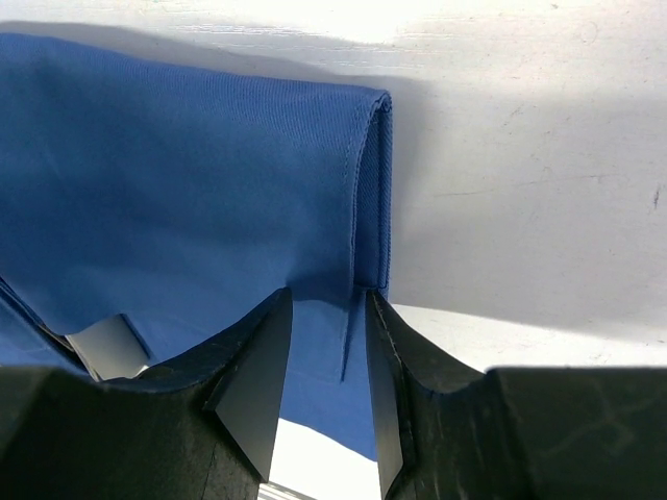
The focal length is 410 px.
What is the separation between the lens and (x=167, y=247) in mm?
165

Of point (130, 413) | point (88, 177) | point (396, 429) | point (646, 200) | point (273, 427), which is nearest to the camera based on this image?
point (130, 413)

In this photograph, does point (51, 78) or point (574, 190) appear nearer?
point (574, 190)

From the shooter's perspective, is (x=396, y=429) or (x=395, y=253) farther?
(x=395, y=253)

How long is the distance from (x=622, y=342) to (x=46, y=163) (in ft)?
0.673

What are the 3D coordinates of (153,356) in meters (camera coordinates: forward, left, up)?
(0.242, 0.112, -0.065)

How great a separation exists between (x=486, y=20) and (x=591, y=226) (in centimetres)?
5.8

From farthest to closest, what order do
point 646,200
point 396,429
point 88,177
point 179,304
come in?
point 179,304
point 88,177
point 646,200
point 396,429

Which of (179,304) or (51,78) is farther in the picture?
(179,304)

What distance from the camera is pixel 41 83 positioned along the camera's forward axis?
4.89 inches

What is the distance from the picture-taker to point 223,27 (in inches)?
4.15

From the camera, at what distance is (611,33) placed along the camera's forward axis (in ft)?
0.258

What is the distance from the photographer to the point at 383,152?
0.352ft

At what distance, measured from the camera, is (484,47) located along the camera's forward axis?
0.088 meters

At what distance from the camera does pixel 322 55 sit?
10.1cm

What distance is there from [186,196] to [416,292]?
0.086 m

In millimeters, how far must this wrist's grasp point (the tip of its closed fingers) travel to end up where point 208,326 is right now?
78

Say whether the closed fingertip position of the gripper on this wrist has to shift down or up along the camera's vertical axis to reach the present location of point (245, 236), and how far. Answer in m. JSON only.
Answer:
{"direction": "up", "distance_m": 0.022}

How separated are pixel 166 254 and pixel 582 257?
0.150 metres

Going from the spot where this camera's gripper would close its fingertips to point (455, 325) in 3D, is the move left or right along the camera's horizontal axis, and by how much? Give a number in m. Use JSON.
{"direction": "right", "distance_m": 0.046}

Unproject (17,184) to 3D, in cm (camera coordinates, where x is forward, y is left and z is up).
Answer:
(15.8, 12.6, 2.5)

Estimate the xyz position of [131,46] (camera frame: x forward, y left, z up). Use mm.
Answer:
(118, 61, 59)

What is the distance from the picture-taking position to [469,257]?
0.125 metres

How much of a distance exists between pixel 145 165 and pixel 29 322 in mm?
135

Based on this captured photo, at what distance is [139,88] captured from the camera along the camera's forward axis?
11.6 centimetres

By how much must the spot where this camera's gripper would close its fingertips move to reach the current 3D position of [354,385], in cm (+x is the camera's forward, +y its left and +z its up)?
(3.6, -1.1, -4.4)
